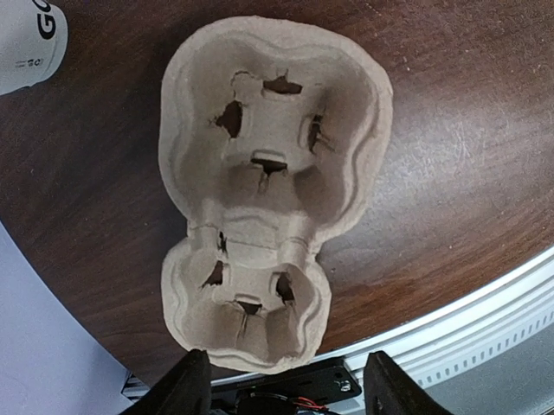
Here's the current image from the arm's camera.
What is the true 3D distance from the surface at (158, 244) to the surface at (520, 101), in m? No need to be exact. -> Somewhere around 0.28 meters.
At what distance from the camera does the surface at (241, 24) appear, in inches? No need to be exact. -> The camera is 4 inches from the surface at (241, 24).
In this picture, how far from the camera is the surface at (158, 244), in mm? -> The depth is 204 millimeters.
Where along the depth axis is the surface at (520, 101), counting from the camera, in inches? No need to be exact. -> About 6 inches from the camera.
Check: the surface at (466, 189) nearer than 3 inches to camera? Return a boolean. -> False
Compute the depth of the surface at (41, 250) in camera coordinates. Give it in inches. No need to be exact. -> About 9 inches from the camera.
